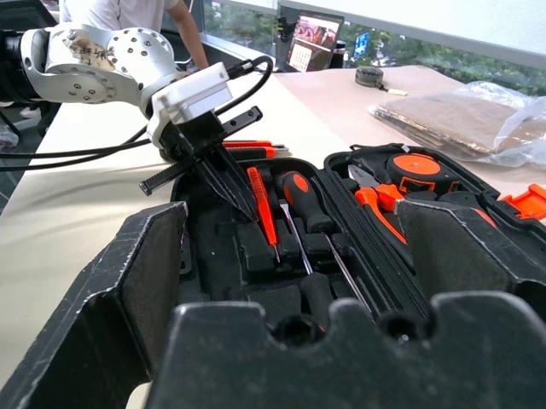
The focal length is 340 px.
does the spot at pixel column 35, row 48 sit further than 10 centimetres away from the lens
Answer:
yes
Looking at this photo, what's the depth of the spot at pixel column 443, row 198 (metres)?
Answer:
about 0.302 metres
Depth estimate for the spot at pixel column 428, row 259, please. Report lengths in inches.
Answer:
about 3.3 inches
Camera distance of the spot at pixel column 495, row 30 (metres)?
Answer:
about 0.704 metres
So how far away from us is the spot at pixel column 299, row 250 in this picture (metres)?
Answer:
about 0.260 metres
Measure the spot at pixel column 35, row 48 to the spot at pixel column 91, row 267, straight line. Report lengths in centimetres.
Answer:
about 29.4 centimetres
